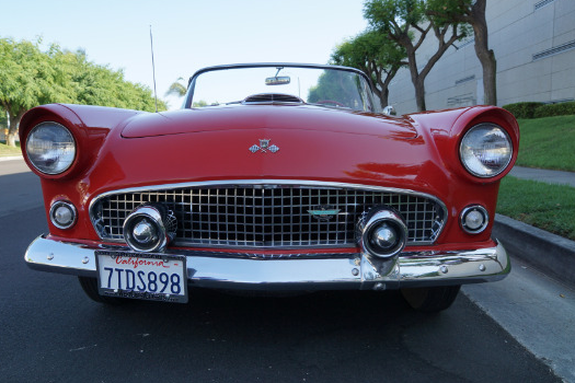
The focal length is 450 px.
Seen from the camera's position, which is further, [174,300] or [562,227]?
[562,227]

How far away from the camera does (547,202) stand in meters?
3.99

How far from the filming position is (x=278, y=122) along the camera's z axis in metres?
1.92

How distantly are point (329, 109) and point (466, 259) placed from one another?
3.46 ft

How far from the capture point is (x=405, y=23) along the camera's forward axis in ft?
69.3

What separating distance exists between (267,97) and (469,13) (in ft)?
45.1

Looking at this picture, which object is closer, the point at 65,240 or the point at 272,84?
the point at 65,240

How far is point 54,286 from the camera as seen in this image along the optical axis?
2613 mm

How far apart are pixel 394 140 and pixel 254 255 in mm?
771

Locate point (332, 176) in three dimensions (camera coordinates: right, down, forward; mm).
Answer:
(168, -56, 1681)

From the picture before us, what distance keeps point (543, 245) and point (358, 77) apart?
5.62ft

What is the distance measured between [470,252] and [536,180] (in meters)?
5.01

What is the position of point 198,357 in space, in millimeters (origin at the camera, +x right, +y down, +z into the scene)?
(-353, 659, 1756)

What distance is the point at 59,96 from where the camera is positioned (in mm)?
30155

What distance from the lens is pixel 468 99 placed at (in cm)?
2606

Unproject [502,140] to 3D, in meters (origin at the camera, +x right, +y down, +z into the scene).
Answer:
(0.88, -0.21, 1.84)

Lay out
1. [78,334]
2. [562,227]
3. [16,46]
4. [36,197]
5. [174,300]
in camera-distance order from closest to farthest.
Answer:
1. [174,300]
2. [78,334]
3. [562,227]
4. [36,197]
5. [16,46]

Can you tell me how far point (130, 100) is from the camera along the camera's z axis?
161 feet

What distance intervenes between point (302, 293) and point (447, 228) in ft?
2.12

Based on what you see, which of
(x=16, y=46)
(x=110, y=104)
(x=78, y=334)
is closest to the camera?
(x=78, y=334)

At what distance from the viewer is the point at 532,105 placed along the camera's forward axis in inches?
641

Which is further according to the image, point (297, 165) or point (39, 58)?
point (39, 58)

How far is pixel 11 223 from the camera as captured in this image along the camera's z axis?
442cm
